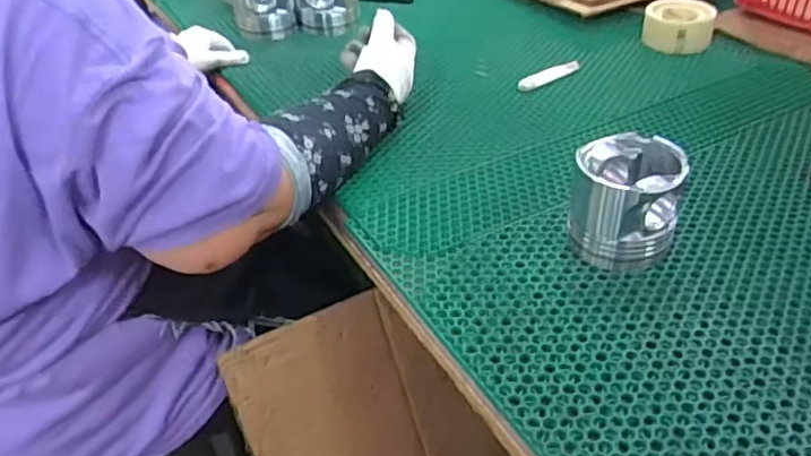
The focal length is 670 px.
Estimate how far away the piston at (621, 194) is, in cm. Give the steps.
Opposite edges: (629, 131), (629, 272)
True size ≈ 12.7 cm
Size in the image = 272 − 131 = 141 px
Depth = focal length × true size ÷ size in the image = 670 × 12.7 ÷ 141 = 60.3 cm
